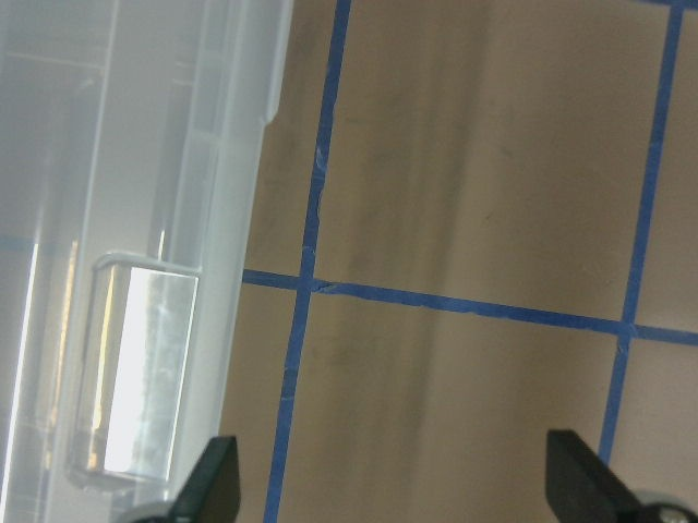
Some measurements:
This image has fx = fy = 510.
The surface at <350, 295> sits 0.364 m from the camera.
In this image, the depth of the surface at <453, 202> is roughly 0.363 m.
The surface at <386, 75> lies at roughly 0.357 m from the camera.
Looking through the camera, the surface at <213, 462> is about 0.128 m away.
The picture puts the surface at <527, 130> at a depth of 0.362 m.
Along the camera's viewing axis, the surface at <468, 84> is 0.359 m out.
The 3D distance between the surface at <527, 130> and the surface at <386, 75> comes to 0.107 m.
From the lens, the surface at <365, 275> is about 0.364 m away.
